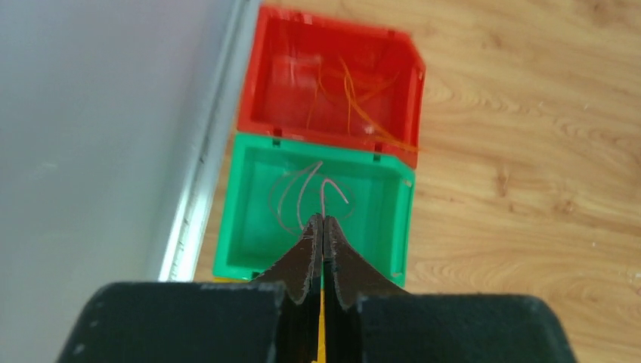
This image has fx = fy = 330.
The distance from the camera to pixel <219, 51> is 39.2 cm.
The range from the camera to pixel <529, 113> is 40.5 cm.
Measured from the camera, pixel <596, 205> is 40.3 cm away.
